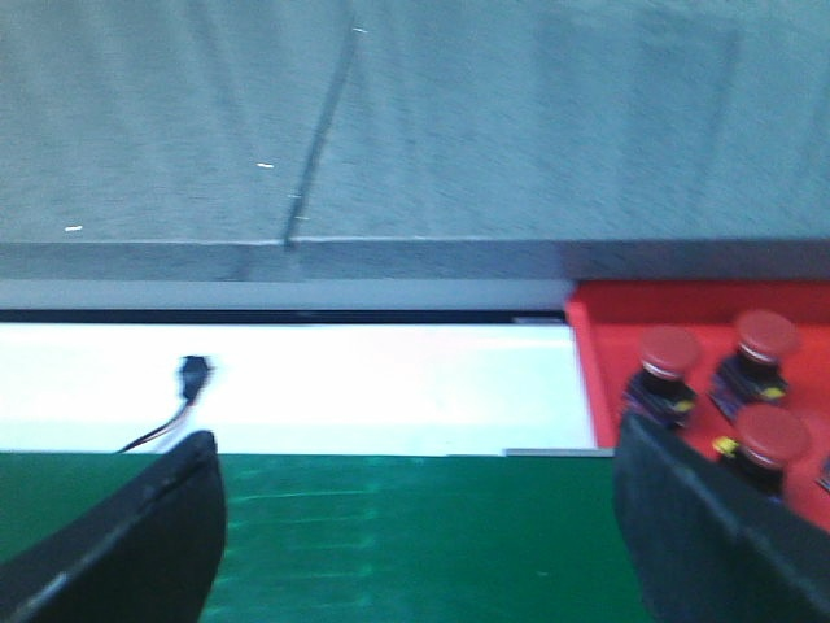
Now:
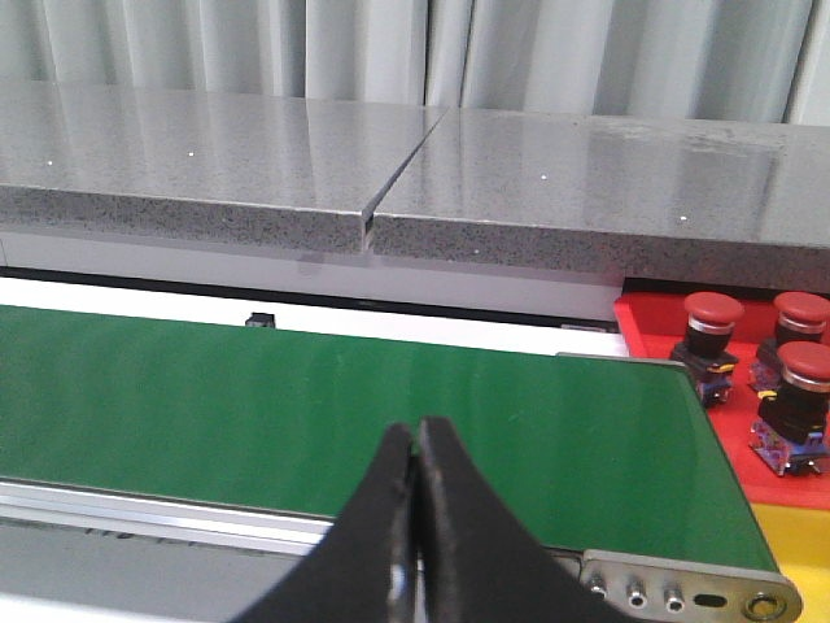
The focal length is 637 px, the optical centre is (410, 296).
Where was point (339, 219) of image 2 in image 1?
[253, 251]
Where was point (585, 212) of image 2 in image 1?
[530, 202]
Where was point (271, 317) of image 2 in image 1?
[203, 362]
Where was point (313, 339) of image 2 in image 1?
[244, 467]
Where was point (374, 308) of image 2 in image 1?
[313, 319]
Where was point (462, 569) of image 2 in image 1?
on the gripper
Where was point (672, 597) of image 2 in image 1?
out of view
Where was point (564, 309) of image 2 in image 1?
[520, 302]
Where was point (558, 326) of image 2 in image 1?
[514, 322]
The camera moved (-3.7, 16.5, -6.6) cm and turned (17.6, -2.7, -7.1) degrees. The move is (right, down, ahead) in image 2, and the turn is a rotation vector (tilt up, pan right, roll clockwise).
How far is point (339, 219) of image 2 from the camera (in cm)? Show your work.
Match in image 1: (253, 251)
Lens distortion: small
Without the rotation = (253, 251) rotated by (-17.6, 2.7, 7.1) degrees = (276, 431)
Disparity in y = 431 - 219 = 212 px
Pixels from centre = 431 - 296 = 135 px
Depth = (focal length * move down - pixels from centre * move ahead) / disparity = (637 * 16.5 - 135 * (-6.6)) / 212 = (10510.5 - (-891)) / 212 = 11401.5 / 212 = 53.8 cm
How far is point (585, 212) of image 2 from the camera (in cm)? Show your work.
Match in image 1: (530, 202)
Lens distortion: small
Without the rotation = (530, 202) rotated by (-17.6, 2.7, 7.1) degrees = (561, 417)
Disparity in y = 417 - 212 = 205 px
Pixels from centre = 417 - 296 = 121 px
Depth = (focal length * move down - pixels from centre * move ahead) / disparity = (637 * 16.5 - 121 * (-6.6)) / 205 = (10510.5 - (-798.6)) / 205 = 11309.1 / 205 = 55.2 cm
